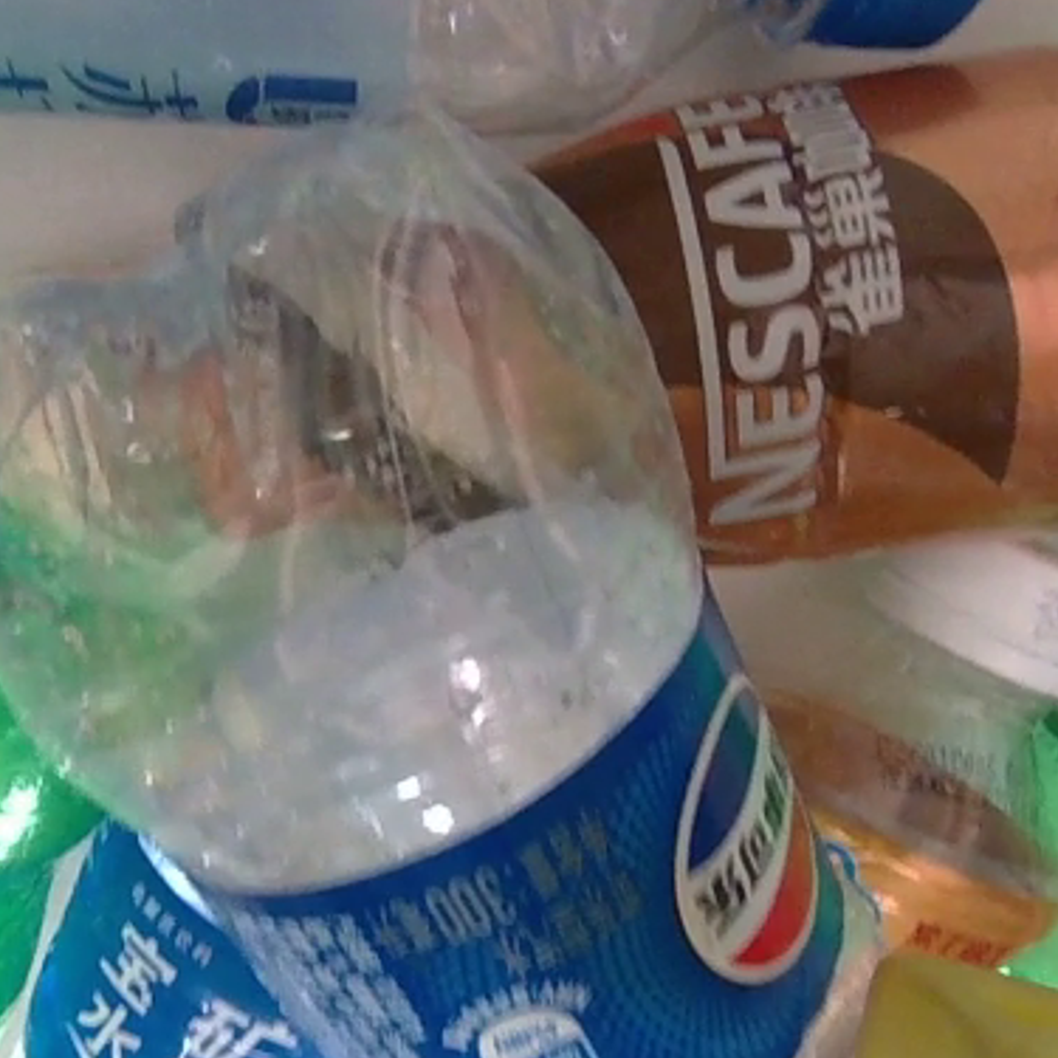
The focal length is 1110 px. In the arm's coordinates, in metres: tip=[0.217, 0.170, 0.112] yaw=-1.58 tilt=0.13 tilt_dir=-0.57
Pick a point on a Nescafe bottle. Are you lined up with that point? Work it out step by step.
Nescafe bottle: pixel (909, 325)
Going straight down, the gripper lands at: (413, 1005)
Error right in the picture ~ 0.056 m
Error up in the picture ~ 0.052 m
Picture right, in the arm's axes = (cos(yaw), sin(yaw)) = (cos(-1.58), sin(-1.58)) = (-0.009, -1.000)
Picture up, in the arm's axes = (-sin(yaw), cos(yaw)) = (1.000, -0.009)
Move = error right * picture right + error up * picture up = 0.056 * (-0.009, -1.000) + 0.052 * (1.000, -0.009) = (0.051, -0.056) m
Goal = tip + move = (0.217, 0.170) + (0.051, -0.056) = (0.268, 0.114) m
Distance to move = sqrt(0.051**2 + (-0.056)**2) = 0.076 m
Lined up (within 0.02 m)? 0.076 >= 0.02, so no
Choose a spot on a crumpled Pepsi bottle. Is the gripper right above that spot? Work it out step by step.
Crumpled Pepsi bottle: pixel (458, 780)
Going straight down, the gripper lands at: (413, 1005)
Error right in the picture ~ 0.003 m
Error up in the picture ~ 0.025 m
Picture right, in the arm's axes = (cos(yaw), sin(yaw)) = (cos(-1.58), sin(-1.58)) = (-0.009, -1.000)
Picture up, in the arm's axes = (-sin(yaw), cos(yaw)) = (1.000, -0.009)
Move = error right * picture right + error up * picture up = 0.003 * (-0.009, -1.000) + 0.025 * (1.000, -0.009) = (0.025, -0.003) m
Goal = tip + move = (0.217, 0.170) + (0.025, -0.003) = (0.242, 0.167) m
Distance to move = sqrt(0.025**2 + (-0.003)**2) = 0.025 m
Lined up (within 0.02 m)? 0.025 >= 0.02, so no
